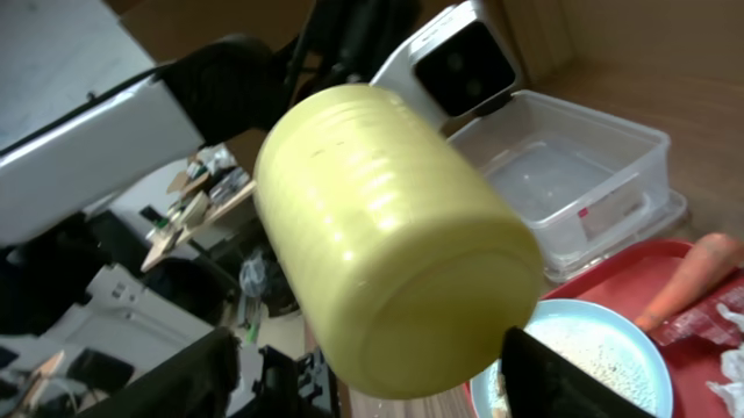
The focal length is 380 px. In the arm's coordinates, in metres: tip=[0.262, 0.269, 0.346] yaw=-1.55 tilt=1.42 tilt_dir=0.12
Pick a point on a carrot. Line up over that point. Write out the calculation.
Carrot: pixel (714, 257)
Going straight down, the gripper lands at: (367, 345)
Error right in the picture ≈ 0.199 m
Error up in the picture ≈ 0.214 m
Picture right, in the arm's axes = (cos(yaw), sin(yaw)) = (cos(-1.55), sin(-1.55)) = (0.021, -1.000)
Picture up, in the arm's axes = (-sin(yaw), cos(yaw)) = (1.000, 0.021)
Move = error right * picture right + error up * picture up = 0.199 * (0.021, -1.000) + 0.214 * (1.000, 0.021) = (0.218, -0.195) m
Target = tip + move = (0.262, 0.269) + (0.218, -0.195) = (0.480, 0.074) m
Distance to move = sqrt(0.218^2 + (-0.195)^2) = 0.292 m
Lined up before moving (within 0.02 m)? 0.292 >= 0.02, so no
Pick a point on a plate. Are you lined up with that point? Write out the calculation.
Plate: pixel (553, 309)
Going straight down, the gripper lands at: (367, 345)
Error right in the picture ≈ 0.046 m
Error up in the picture ≈ 0.241 m
Picture right, in the arm's axes = (cos(yaw), sin(yaw)) = (cos(-1.55), sin(-1.55)) = (0.021, -1.000)
Picture up, in the arm's axes = (-sin(yaw), cos(yaw)) = (1.000, 0.021)
Move = error right * picture right + error up * picture up = 0.046 * (0.021, -1.000) + 0.241 * (1.000, 0.021) = (0.242, -0.041) m
Target = tip + move = (0.262, 0.269) + (0.242, -0.041) = (0.504, 0.228) m
Distance to move = sqrt(0.242^2 + (-0.041)^2) = 0.245 m
Lined up (within 0.02 m)? 0.245 >= 0.02, so no
